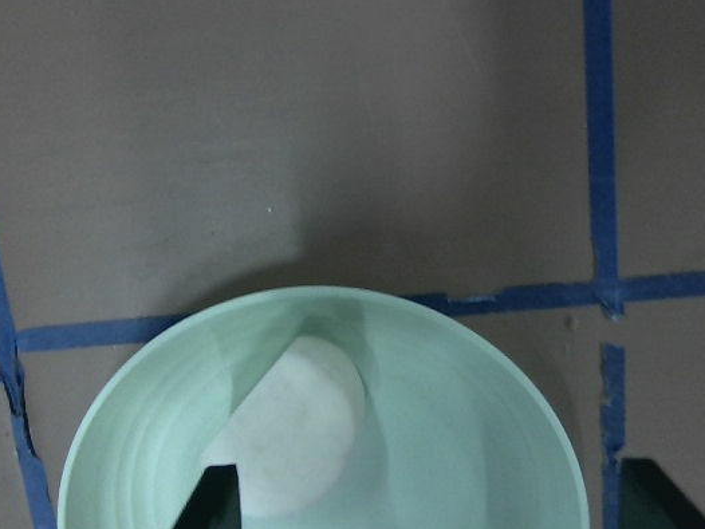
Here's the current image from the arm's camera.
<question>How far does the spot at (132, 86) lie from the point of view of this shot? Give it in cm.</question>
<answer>23.1 cm</answer>
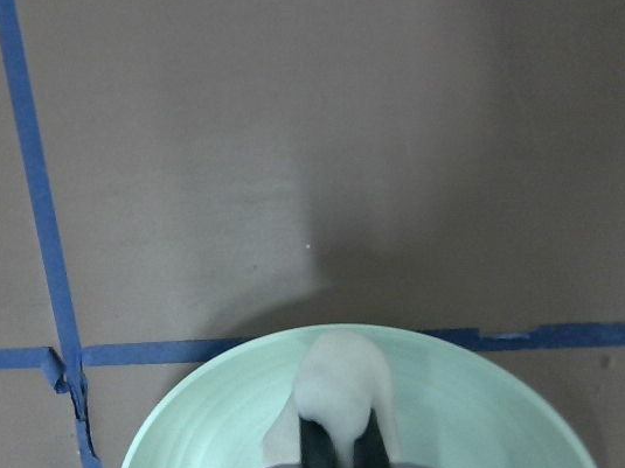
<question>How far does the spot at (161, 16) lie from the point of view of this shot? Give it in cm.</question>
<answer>20.8 cm</answer>
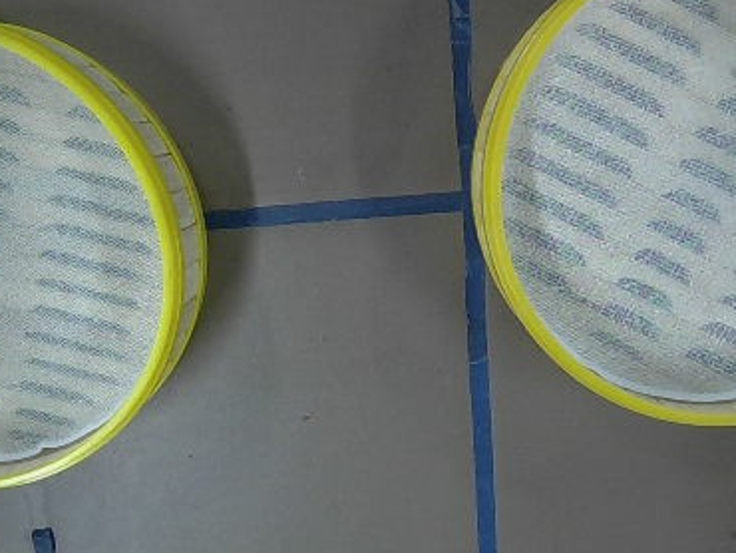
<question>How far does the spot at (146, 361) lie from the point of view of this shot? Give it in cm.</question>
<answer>45.5 cm</answer>
